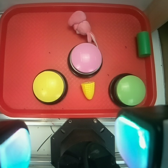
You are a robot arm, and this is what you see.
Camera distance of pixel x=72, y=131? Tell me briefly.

Close to 10 inches.

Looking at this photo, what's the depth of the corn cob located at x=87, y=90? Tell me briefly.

Close to 11 inches.

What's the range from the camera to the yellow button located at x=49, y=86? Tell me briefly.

The camera is 10 inches from the yellow button located at x=49, y=86.

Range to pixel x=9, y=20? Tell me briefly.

Depth: 11 inches.

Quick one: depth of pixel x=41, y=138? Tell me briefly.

Close to 11 inches.

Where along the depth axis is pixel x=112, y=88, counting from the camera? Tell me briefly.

It's about 11 inches away.

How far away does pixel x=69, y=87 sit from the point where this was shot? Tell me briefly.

About 12 inches from the camera.

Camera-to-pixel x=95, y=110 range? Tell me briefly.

11 inches or so.

